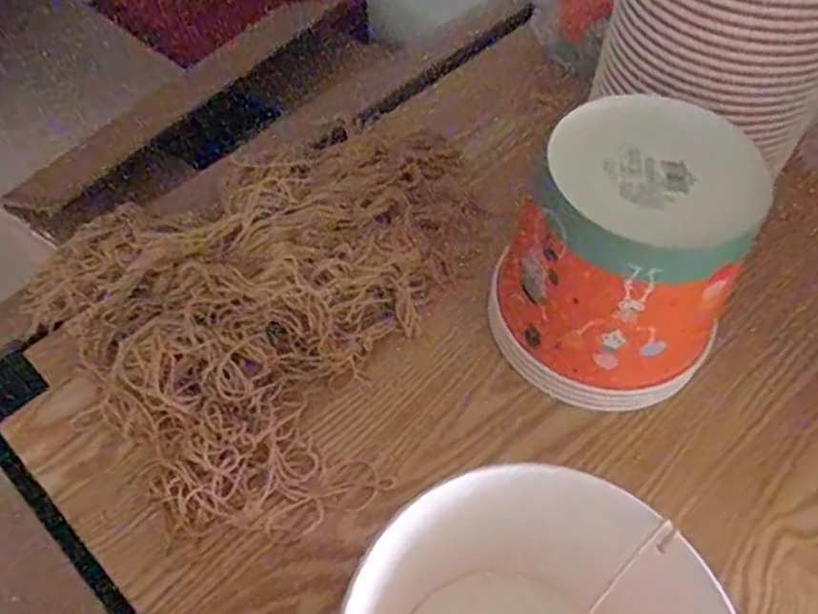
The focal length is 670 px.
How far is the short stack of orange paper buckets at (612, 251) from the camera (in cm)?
43.4
